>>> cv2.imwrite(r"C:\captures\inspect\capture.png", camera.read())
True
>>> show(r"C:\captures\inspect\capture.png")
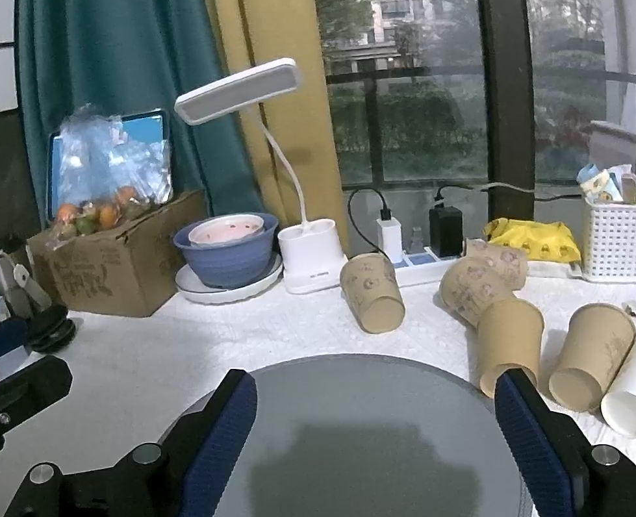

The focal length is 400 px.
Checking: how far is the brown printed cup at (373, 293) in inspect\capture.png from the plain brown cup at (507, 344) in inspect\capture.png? 173mm
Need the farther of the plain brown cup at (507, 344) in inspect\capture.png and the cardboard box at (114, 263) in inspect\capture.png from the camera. the cardboard box
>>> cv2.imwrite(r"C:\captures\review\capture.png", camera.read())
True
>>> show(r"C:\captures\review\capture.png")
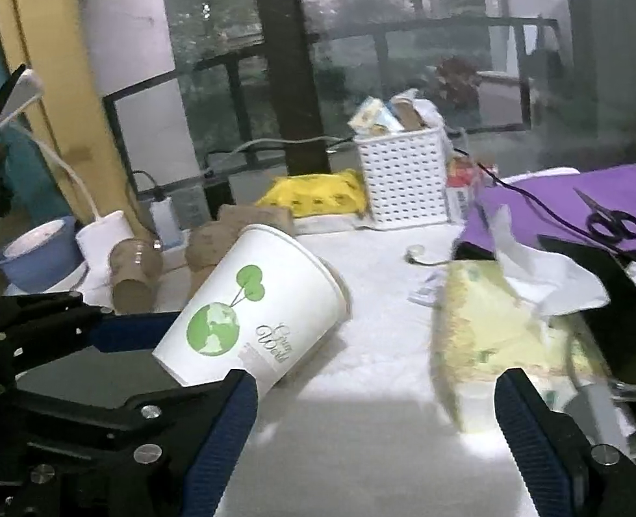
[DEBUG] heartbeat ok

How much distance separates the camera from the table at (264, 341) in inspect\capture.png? 480mm
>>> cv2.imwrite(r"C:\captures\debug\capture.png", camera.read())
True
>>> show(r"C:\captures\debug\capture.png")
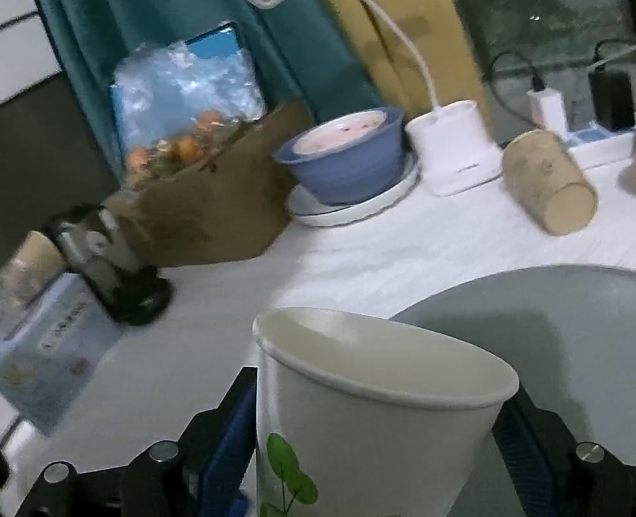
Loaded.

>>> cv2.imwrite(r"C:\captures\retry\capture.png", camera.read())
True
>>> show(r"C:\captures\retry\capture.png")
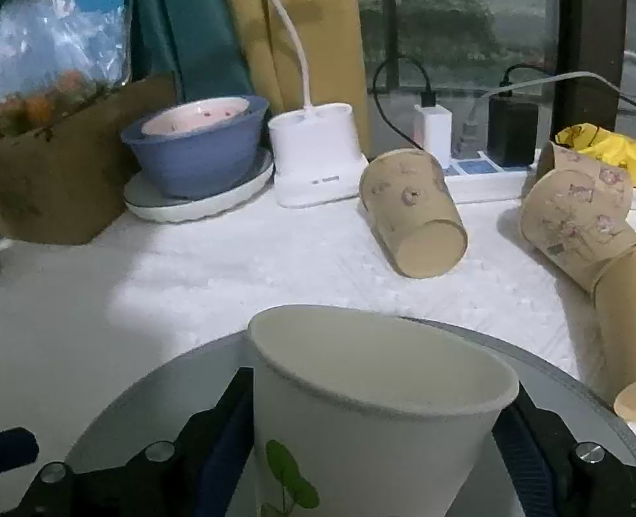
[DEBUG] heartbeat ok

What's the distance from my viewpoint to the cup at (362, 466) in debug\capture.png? 73mm
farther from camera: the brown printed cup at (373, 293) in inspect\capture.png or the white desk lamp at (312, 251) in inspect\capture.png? the white desk lamp
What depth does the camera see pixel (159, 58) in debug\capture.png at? 530mm
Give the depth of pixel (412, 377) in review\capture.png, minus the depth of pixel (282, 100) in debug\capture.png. -334mm
